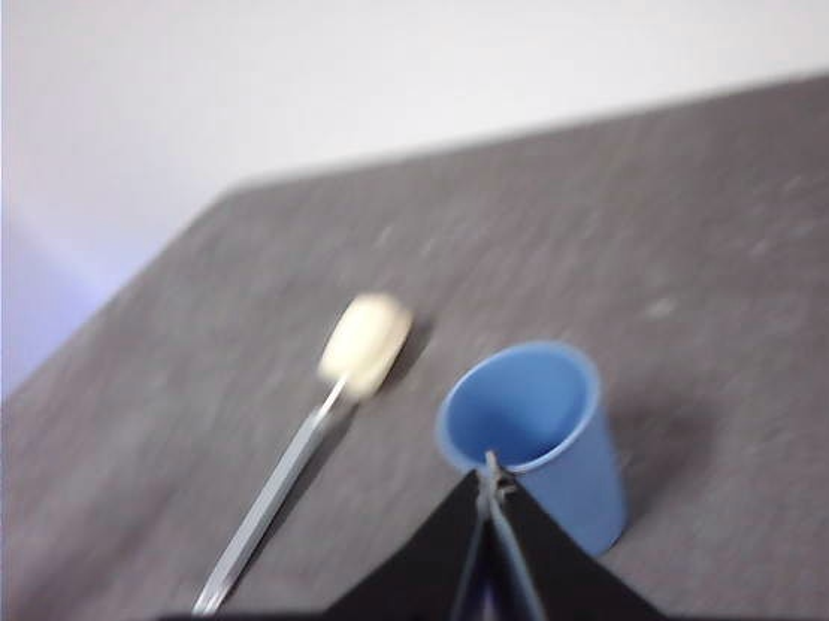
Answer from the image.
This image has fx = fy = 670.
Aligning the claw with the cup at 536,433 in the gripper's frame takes 1.1 inches to the right and 4.5 inches down.
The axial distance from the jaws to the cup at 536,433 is 9.5 inches.
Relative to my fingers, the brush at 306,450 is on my left.
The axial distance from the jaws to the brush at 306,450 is 13.7 inches.
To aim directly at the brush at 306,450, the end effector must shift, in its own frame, down.
